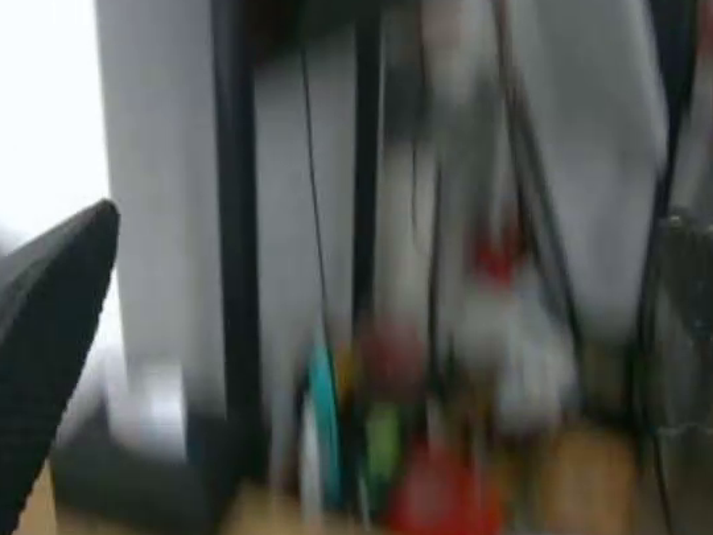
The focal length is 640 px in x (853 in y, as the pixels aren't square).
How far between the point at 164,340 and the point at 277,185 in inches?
10.62

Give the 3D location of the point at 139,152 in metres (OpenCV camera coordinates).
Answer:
(-0.267, -0.106, 0.775)

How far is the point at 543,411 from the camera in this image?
2.02 m

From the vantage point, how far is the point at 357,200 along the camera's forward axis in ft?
4.39

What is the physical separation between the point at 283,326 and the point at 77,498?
456mm

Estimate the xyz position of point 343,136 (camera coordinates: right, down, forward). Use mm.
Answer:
(-26, -193, 1249)

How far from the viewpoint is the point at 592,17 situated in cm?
151.7

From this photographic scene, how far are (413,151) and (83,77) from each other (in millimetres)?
1212

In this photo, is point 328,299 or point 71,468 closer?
point 71,468

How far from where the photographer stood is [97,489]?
2.377 ft

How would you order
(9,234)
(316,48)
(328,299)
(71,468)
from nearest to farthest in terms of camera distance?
1. (71,468)
2. (9,234)
3. (316,48)
4. (328,299)

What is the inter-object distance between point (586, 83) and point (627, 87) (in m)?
0.21

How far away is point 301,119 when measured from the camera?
105.4cm

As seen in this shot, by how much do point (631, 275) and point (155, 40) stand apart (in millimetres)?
2605

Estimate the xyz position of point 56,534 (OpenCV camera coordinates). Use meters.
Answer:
(-0.361, 0.239, 0.768)

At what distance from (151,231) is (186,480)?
0.25 meters

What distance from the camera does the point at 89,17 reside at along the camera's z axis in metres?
0.69

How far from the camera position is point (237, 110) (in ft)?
2.64

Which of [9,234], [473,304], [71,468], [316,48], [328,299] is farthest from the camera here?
[473,304]

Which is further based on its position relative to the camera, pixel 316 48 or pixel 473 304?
pixel 473 304

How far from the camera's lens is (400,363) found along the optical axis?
131.3 centimetres

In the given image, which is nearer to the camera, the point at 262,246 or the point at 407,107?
the point at 262,246

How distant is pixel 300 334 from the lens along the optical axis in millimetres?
1195
